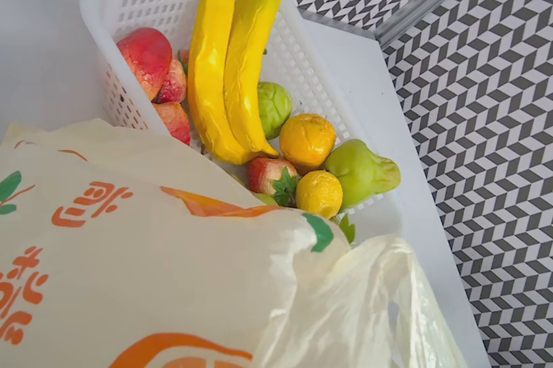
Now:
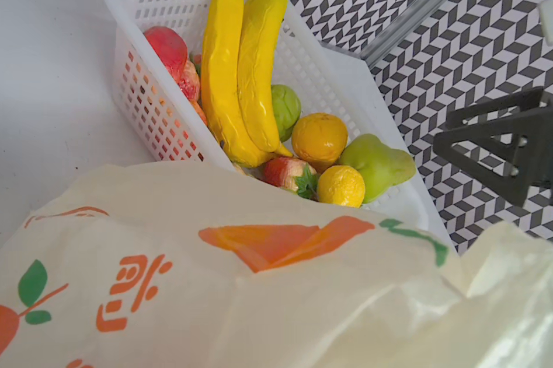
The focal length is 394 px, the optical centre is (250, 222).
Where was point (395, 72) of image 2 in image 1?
[409, 55]
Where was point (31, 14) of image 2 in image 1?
[20, 6]
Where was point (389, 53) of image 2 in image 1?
[405, 34]
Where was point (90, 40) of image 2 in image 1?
[81, 31]
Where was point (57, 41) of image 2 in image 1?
[46, 34]
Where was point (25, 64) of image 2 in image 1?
[13, 60]
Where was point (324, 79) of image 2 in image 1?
[317, 78]
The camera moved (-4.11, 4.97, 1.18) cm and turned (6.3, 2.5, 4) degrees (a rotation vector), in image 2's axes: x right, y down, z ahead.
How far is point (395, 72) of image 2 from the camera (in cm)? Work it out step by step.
In image 1: (409, 55)
Lens distortion: small, but non-square pixels can throw off triangulation
Estimated depth ≈ 85.7 cm
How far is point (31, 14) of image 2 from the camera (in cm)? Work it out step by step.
In image 1: (20, 6)
Lens distortion: small, but non-square pixels can throw off triangulation
Estimated depth ≈ 37.7 cm
